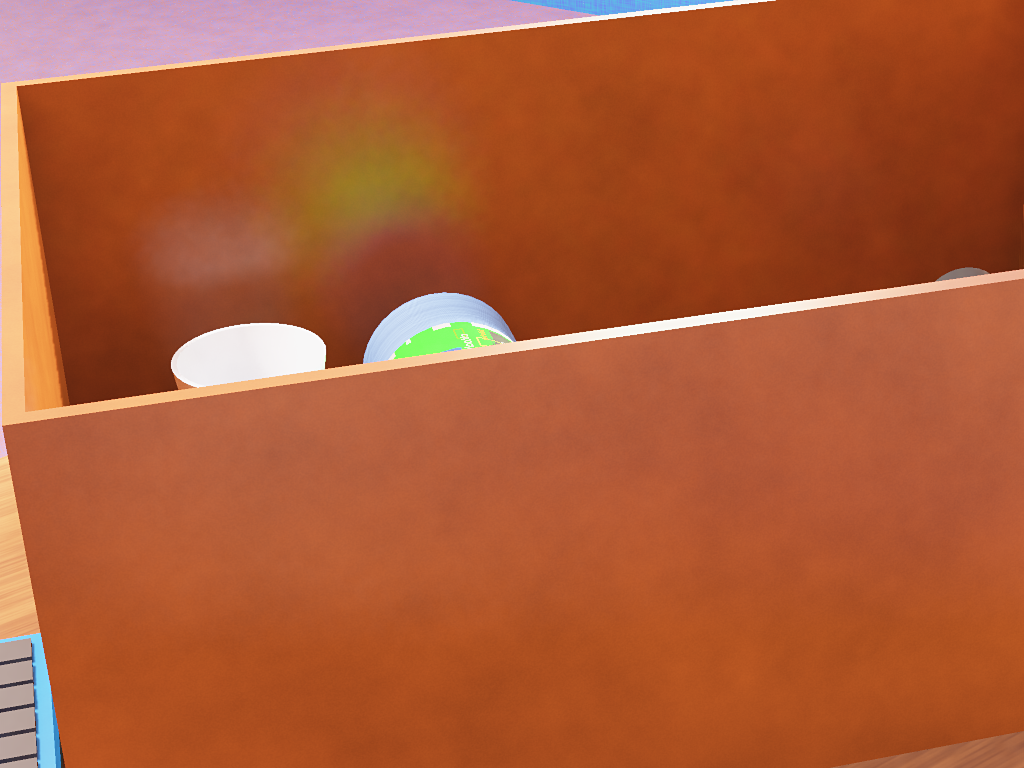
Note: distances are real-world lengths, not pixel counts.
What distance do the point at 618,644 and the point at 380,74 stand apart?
1.347 ft

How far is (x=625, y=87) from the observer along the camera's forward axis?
1110mm

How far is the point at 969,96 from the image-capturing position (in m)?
1.16

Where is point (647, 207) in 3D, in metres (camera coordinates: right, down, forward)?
(0.079, -0.103, 1.146)

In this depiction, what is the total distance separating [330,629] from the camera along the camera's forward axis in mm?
756

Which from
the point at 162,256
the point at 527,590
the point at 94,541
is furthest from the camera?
the point at 162,256

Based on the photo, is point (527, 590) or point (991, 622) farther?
point (991, 622)

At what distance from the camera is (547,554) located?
0.76 m

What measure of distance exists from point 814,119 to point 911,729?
1.400 ft

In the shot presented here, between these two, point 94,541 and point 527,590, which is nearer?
point 94,541

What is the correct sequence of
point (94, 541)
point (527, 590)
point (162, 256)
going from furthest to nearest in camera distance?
point (162, 256) > point (527, 590) > point (94, 541)

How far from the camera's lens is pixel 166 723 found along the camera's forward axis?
0.76 m

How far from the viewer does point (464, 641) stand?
2.534 ft

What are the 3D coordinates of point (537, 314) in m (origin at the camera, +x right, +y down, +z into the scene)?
(0.015, -0.041, 1.160)

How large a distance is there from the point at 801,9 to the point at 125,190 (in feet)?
1.29

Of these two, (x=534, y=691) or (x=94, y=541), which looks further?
(x=534, y=691)

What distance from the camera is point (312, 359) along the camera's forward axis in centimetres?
106.6

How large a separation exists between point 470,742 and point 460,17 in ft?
13.31

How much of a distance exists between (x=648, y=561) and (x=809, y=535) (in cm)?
6.7

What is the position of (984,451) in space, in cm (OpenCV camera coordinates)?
(19.0, 2.7, 79.0)

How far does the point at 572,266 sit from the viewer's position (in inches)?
45.33

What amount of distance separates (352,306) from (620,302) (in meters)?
0.16

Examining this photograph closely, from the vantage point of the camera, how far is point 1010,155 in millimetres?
1187
